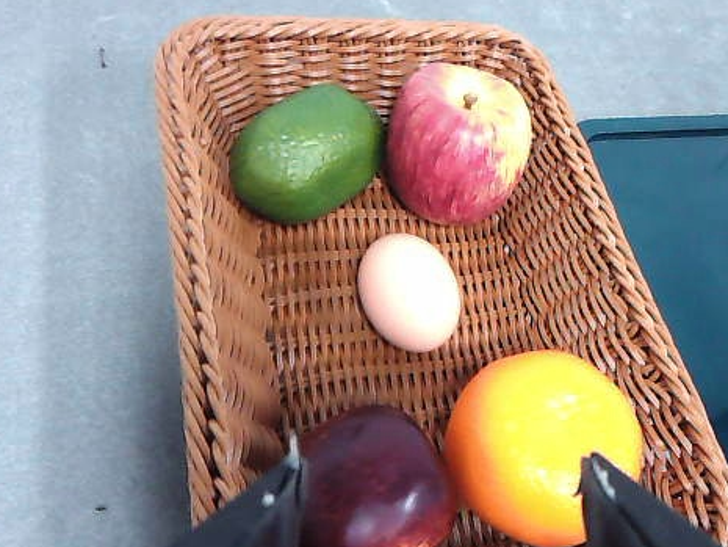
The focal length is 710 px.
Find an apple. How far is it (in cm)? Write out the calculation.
Location: (459, 123)
Opposite edges: (442, 221), (472, 69)
Size in the image = √((472 − 442)² + (221 − 69)²) = 155 px
Actual size ≈ 7.5 cm
Distance = focal length × actual size / size in the image = 710 × 7.5 / 155 = 34.4 cm
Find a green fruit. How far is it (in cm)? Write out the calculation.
Location: (307, 154)
Opposite edges: (236, 193), (378, 116)
Size in the image = √((378 − 236)² + (193 − 116)²) = 162 px
Actual size ≈ 7.7 cm
Distance = focal length × actual size / size in the image = 710 × 7.7 / 162 = 33.7 cm
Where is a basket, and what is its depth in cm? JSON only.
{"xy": [282, 353], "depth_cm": 32.3}
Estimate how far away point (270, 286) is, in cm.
33.6
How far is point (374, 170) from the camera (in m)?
0.356
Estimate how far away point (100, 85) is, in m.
0.391
